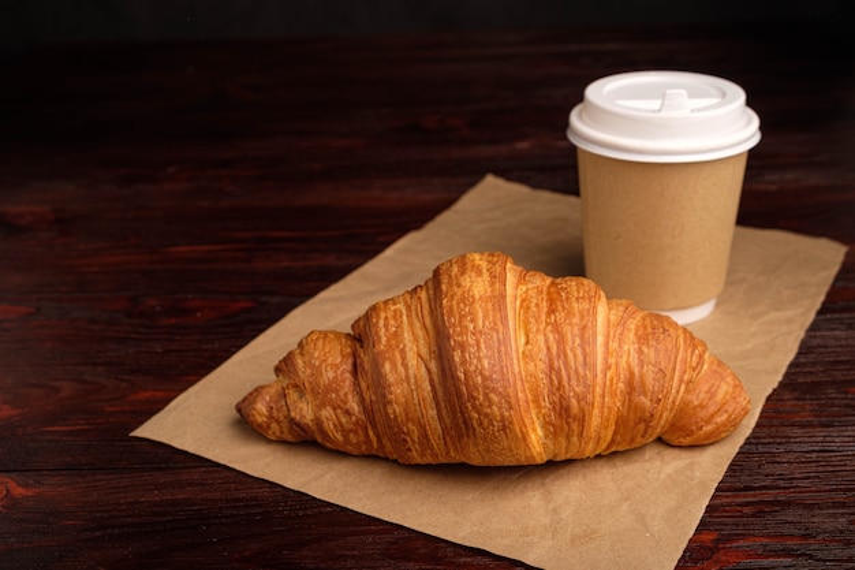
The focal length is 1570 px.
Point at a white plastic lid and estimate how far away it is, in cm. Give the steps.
Location: (664, 118)
Edges: (570, 116), (758, 119)
Span in pixels = √((758 - 570)² + (119 - 116)²) = 188 px
Real span ≈ 7.6 cm
Depth = focal length × real span / span in pixels = 1570 × 7.6 / 188 = 63.5 cm
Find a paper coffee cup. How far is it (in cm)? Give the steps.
Location: (663, 186)
Edges: (660, 312), (663, 71)
Span in pixels = √((663 - 660)² + (312 - 71)²) = 241 px
Real span ≈ 9.9 cm
Depth = focal length × real span / span in pixels = 1570 × 9.9 / 241 = 64.5 cm
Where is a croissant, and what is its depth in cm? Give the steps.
Location: (499, 376)
Edges: (236, 405), (732, 372)
Span in pixels = √((732 - 236)² + (405 - 372)²) = 497 px
Real span ≈ 18.0 cm
Depth = focal length × real span / span in pixels = 1570 × 18.0 / 497 = 56.9 cm
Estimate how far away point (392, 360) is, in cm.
56.7
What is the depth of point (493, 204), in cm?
81.0
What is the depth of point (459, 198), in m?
0.82
